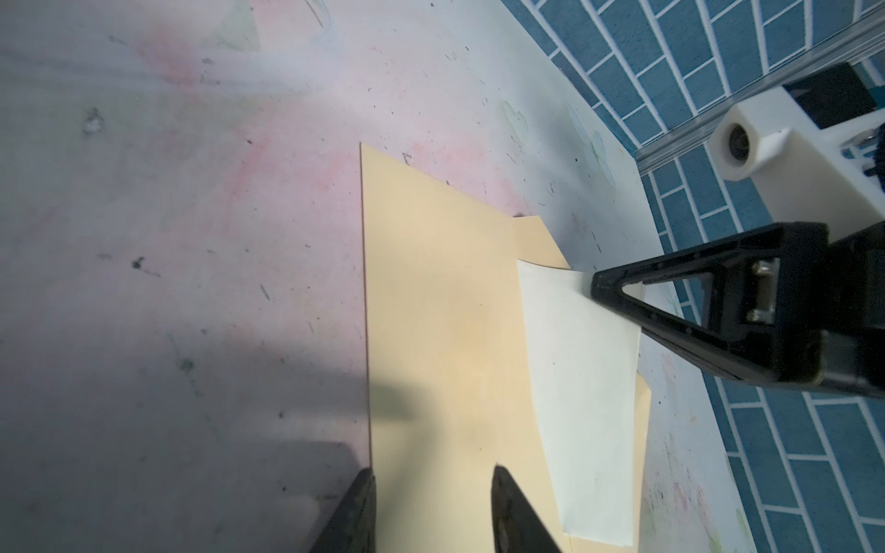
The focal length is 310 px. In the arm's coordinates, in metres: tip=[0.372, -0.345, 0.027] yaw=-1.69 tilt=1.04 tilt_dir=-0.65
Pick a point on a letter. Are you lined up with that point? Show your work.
Letter: pixel (584, 374)
Where the gripper would land if lowered straight down: (395, 477)
Error right in the image ≈ 0.115 m
Error up in the image ≈ 0.041 m
Image right, in the arm's axes = (cos(yaw), sin(yaw)) = (cos(-1.69), sin(-1.69)) = (-0.119, -0.993)
Image up, in the arm's axes = (-sin(yaw), cos(yaw)) = (0.993, -0.119)
Move = error right × image right + error up × image up = 0.115 × (-0.119, -0.993) + 0.041 × (0.993, -0.119) = (0.027, -0.119) m
New position = tip + move = (0.372, -0.345) + (0.027, -0.119) = (0.399, -0.464) m
Distance to move = √(0.027² + (-0.119)²) = 0.122 m
Lined up (within 0.02 m)? 0.122 ≥ 0.02, so no
